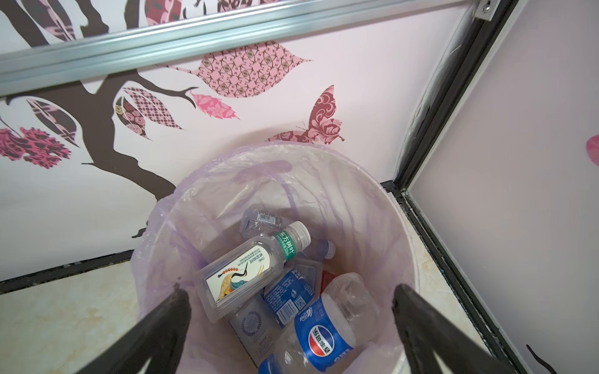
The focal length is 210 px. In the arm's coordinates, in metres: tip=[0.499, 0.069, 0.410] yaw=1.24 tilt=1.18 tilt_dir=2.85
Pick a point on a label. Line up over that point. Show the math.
Label: pixel (252, 262)
Where the gripper would land: (303, 338)
Error right in the image: about -0.061 m
Error up in the image: about 0.075 m
Image right, in the arm's axes = (cos(yaw), sin(yaw)) = (cos(1.24), sin(1.24)) = (0.325, 0.946)
Image up, in the arm's axes = (-sin(yaw), cos(yaw)) = (-0.946, 0.325)
Move = error right * image right + error up * image up = -0.061 * (0.325, 0.946) + 0.075 * (-0.946, 0.325) = (-0.091, -0.033) m
Target = tip + move = (0.499, 0.069) + (-0.091, -0.033) = (0.408, 0.036) m
Distance to move = sqrt((-0.091)^2 + (-0.033)^2) = 0.097 m
Already lined up (within 0.02 m)? 0.097 >= 0.02, so no
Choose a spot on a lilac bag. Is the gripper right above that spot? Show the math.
Lilac bag: pixel (309, 184)
Where the gripper would land: (303, 338)
Error right in the image: about 0.018 m
Error up in the image: about 0.183 m
Image right, in the arm's axes = (cos(yaw), sin(yaw)) = (cos(1.24), sin(1.24)) = (0.325, 0.946)
Image up, in the arm's axes = (-sin(yaw), cos(yaw)) = (-0.946, 0.325)
Move = error right * image right + error up * image up = 0.018 * (0.325, 0.946) + 0.183 * (-0.946, 0.325) = (-0.167, 0.077) m
Target = tip + move = (0.499, 0.069) + (-0.167, 0.077) = (0.332, 0.146) m
Distance to move = sqrt((-0.167)^2 + 0.077^2) = 0.184 m
Lined up (within 0.02 m)? 0.184 >= 0.02, so no
